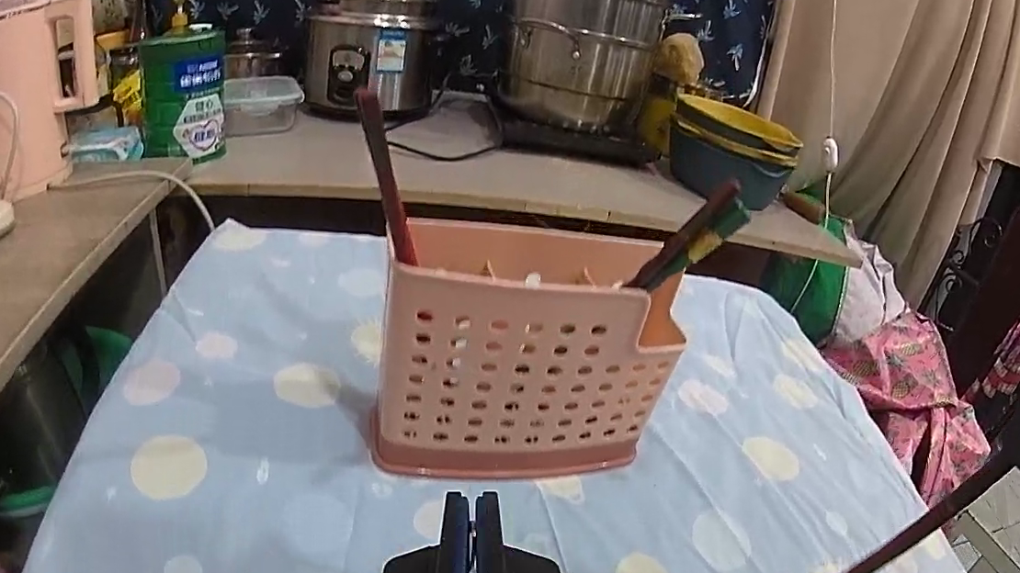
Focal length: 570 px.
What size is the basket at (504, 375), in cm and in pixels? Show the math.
Real size ~ 15.8 cm
Edge pixels: (520, 477), (543, 229)
Size in the image = sqrt((543 - 520)**2 + (477 - 229)**2) = 249 px
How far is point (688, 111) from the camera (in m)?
0.81
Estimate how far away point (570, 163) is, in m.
0.87
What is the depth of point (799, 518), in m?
0.36
